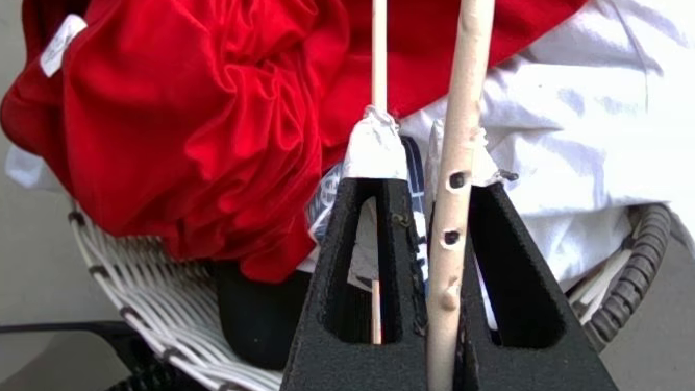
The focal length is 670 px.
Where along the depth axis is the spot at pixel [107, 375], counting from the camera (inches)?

Around 20.6 in

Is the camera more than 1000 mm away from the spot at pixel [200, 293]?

Nope

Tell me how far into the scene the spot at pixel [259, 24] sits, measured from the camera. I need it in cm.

Around 35.7 cm

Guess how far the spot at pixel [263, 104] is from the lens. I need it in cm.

Around 33.2 cm

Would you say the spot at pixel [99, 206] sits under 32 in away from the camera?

Yep

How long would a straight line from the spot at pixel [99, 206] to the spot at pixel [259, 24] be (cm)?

Around 12.7 cm

